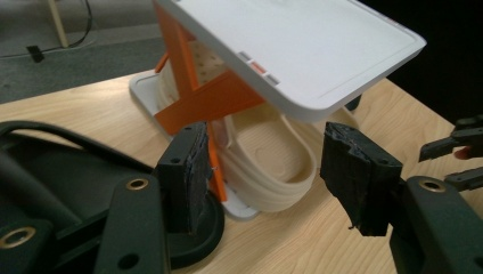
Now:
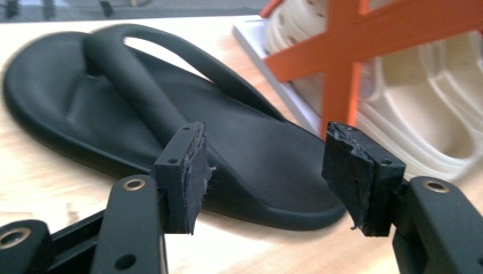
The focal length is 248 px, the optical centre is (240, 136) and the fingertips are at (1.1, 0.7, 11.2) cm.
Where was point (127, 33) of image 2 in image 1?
[12, 128]
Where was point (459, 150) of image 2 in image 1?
[304, 173]
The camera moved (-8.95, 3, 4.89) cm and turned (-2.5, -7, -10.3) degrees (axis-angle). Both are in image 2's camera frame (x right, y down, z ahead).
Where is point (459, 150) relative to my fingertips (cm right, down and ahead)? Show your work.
Same point in image 1: (304, 173)
Lens distortion: small
Without the rotation = (304, 173) rotated by (2.5, 7, 10.3) degrees = (330, 177)
Shift in x = 330 - 459 = -129 px
Pixels from centre = 330 - 240 = 90 px
Depth = (focal length * move right - pixels from centre * move ahead) / shift = (248 * (-8.95) - 90 * 4.89) / (-129) = (-2219.6 - 440.1) / (-129) = -2659.7 / (-129) = 20.6 cm
Right of the camera: about 18.5 cm
Down from the camera: about 1.1 cm
Offset = (right, down, depth) - fingertips = (18.5, 1.1, 20.6) - (1.1, 0.7, 11.2) = (17.4, 0.4, 9.4) cm
Would the fingertips close on that exact spot? no
